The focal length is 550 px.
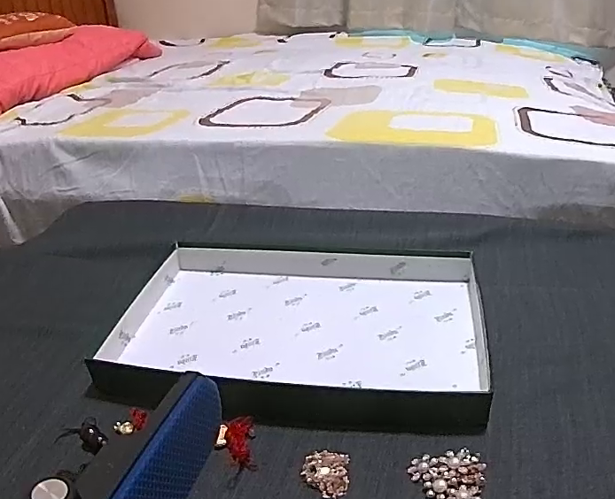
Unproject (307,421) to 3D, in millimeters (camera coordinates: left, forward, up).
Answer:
(4, 398, -129)

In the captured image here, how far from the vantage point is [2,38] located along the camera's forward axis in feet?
4.471

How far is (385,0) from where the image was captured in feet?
6.194

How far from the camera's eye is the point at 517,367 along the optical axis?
1.396ft

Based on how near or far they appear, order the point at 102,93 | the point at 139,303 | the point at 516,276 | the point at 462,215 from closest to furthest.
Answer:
the point at 139,303 < the point at 516,276 < the point at 462,215 < the point at 102,93

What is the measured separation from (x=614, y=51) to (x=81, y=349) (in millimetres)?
2059

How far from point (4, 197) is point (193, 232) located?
1.734ft

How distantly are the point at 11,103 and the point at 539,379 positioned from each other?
1.388m

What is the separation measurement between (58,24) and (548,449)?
182.6 centimetres

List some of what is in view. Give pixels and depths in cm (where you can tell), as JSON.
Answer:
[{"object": "pearl brooch", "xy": [448, 477], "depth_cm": 32.6}, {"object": "pink chain", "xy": [331, 477]}]

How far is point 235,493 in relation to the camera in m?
0.342

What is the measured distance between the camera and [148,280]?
59.8 centimetres

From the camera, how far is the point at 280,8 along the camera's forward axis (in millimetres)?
2044

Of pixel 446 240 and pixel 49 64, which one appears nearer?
pixel 446 240

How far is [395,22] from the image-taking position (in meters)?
1.921

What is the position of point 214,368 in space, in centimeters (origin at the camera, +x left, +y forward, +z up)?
(8.3, 45.8, -10.1)

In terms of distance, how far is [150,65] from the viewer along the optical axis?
1.696 m

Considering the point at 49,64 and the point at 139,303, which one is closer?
the point at 139,303
